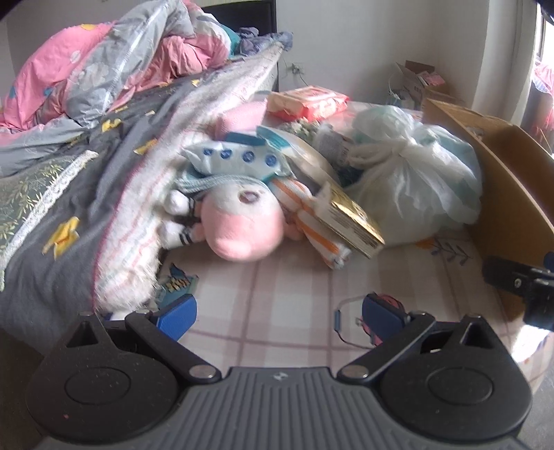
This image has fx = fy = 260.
- depth reading for the spot at pixel (310,190) (m): 0.297
- the spot at pixel (100,415) depth from viewpoint (m): 0.036
- distance the spot at pixel (100,415) to the spot at pixel (306,27) (m): 2.089
- lens-to-spot at pixel (368,22) distance (m): 1.304
- the spot at pixel (306,27) range from camera (m): 1.413
